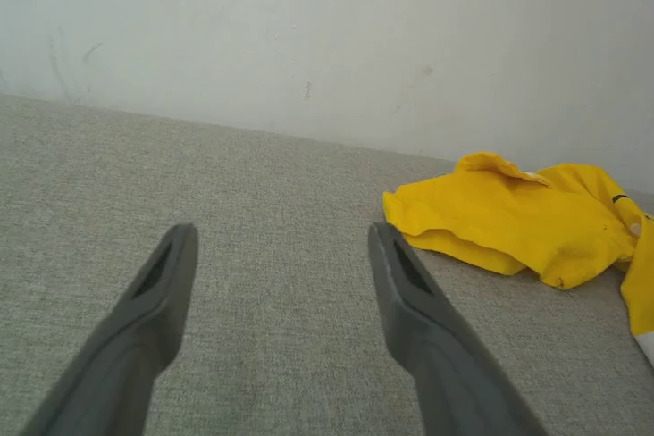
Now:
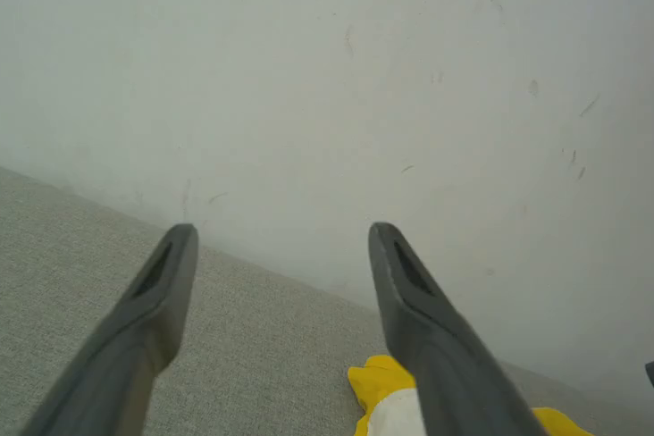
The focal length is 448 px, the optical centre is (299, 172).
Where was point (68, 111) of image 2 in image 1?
out of view
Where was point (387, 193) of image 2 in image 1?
out of view
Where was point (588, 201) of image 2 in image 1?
out of view
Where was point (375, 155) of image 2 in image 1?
out of view
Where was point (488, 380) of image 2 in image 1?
on the gripper
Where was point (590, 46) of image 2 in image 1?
out of view
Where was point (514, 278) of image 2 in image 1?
[453, 69]
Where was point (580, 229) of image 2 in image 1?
out of view
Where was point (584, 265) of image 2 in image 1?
[526, 38]
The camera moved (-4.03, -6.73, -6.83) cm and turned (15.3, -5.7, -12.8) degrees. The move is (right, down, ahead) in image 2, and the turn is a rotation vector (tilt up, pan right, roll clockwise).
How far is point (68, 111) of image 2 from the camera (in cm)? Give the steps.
Match in image 1: out of view, so can't triangulate
Depth by eye: about 53.7 cm
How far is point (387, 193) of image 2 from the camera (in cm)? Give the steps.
Match in image 1: out of view, so can't triangulate
Depth by eye: about 52.5 cm
